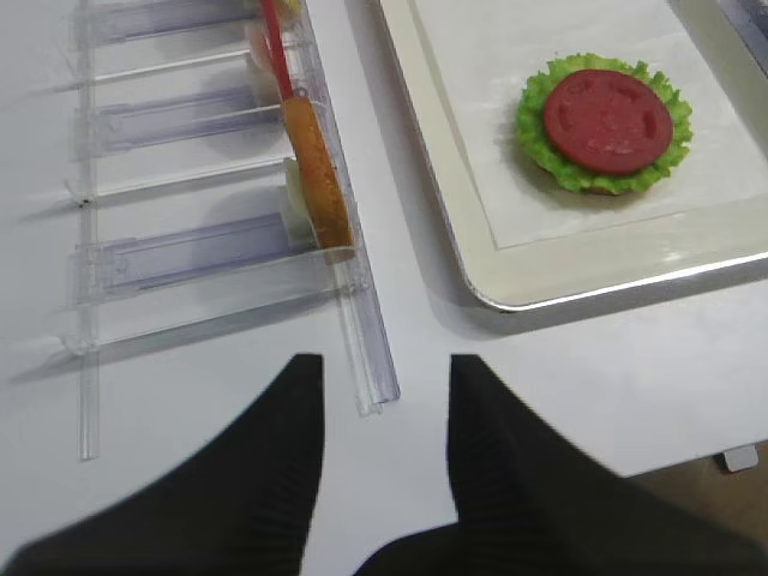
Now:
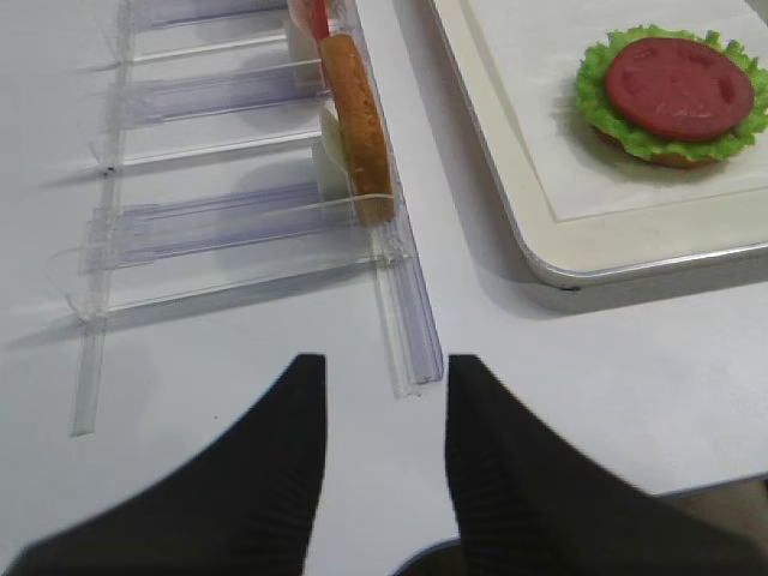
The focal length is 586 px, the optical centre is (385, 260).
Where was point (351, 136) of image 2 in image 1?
[314, 203]
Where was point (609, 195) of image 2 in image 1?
[543, 222]
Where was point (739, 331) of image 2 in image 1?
[646, 348]
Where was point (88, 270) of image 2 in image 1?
[76, 306]
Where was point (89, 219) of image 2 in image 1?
[71, 253]
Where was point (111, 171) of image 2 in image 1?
[86, 203]
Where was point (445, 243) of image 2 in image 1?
[401, 270]
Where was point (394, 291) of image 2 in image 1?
[356, 318]
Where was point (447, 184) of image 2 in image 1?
[401, 211]
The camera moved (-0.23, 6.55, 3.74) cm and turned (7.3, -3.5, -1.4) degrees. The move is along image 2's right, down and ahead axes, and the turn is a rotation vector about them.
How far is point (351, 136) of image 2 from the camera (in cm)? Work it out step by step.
Match in image 1: (314, 203)
Lens distortion: small
Corrected for the turn = (314, 203) rotated by (-7.3, 3.5, 1.4) degrees = (351, 277)
Disparity in y = 277 - 136 = 141 px
Pixels from centre = 277 - 260 = 17 px
Depth = (focal length * move down - pixels from centre * move ahead) / disparity = (586 * 6.55 - 17 * 3.74) / 141 = (3838.3 - 63.58) / 141 = 3774.72 / 141 = 26.8 cm
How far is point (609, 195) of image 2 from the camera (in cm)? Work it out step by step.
Match in image 1: (543, 222)
Lens distortion: small
Corrected for the turn = (543, 222) rotated by (-7.3, 3.5, 1.4) degrees = (582, 301)
Disparity in y = 301 - 195 = 106 px
Pixels from centre = 301 - 260 = 41 px
Depth = (focal length * move down - pixels from centre * move ahead) / disparity = (586 * 6.55 - 41 * 3.74) / 106 = (3838.3 - 153.34) / 106 = 3684.96 / 106 = 34.8 cm
